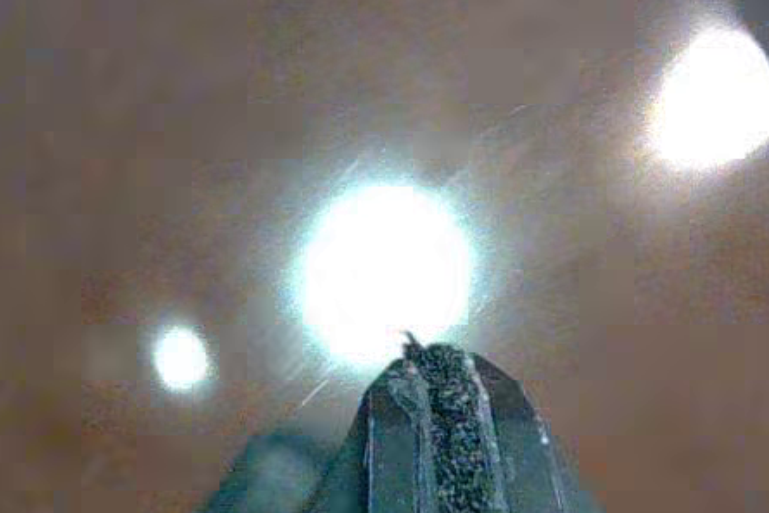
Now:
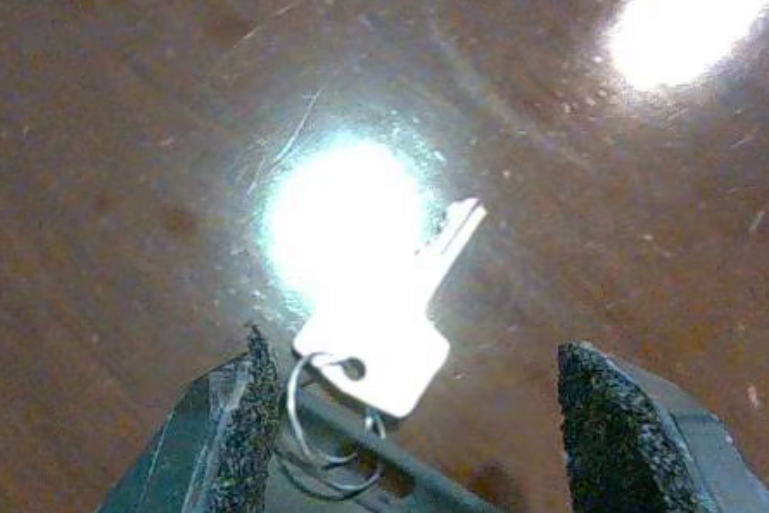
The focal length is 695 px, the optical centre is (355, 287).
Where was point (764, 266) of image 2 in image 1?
out of view
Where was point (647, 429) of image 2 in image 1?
on the gripper
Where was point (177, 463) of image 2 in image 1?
on the gripper
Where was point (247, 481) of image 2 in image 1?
on the gripper
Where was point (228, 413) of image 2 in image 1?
on the gripper
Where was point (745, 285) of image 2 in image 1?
out of view
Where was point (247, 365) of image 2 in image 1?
on the gripper
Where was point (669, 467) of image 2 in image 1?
on the gripper
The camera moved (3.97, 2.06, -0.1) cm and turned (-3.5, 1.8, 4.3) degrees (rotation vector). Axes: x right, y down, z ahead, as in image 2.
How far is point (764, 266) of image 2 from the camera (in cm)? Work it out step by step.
In image 1: out of view, so can't triangulate
Estimated depth ≈ 13.8 cm
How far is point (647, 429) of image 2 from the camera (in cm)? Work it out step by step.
In image 1: it moves with the camera, so can't triangulate
Estimated depth ≈ 8.0 cm
